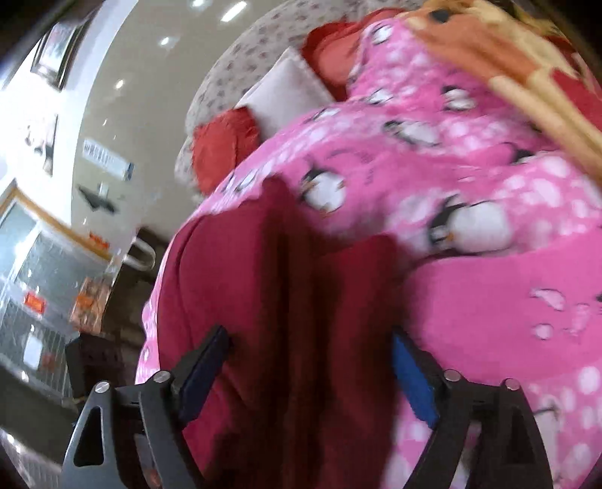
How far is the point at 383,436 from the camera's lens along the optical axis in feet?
0.274

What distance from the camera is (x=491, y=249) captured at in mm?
94

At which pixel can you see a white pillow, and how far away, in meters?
(285,94), 0.523 meters

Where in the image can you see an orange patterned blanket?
(500, 63)

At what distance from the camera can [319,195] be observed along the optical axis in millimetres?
165

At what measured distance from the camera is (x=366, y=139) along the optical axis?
159 millimetres

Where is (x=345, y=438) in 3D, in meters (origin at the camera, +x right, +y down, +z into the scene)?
(0.020, 0.081, 0.086)

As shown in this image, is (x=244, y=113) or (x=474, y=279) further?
(x=244, y=113)

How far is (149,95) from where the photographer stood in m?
0.789

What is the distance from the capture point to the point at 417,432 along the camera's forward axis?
0.247 feet

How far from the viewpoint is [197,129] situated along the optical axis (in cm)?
74.9

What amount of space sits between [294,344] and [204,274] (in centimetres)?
7.2

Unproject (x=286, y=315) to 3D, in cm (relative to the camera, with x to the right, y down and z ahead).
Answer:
(-0.8, 2.5, 11.9)

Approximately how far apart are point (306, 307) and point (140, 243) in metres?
1.925

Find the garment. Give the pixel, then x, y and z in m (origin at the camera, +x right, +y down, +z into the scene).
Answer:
[285,301], at (-0.009, 0.018, 0.122)

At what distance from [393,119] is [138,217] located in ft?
6.567

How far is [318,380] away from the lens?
0.345 ft

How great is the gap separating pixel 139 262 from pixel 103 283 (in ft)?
2.519

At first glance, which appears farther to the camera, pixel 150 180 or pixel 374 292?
pixel 150 180

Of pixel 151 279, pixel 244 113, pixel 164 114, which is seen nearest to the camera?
pixel 244 113
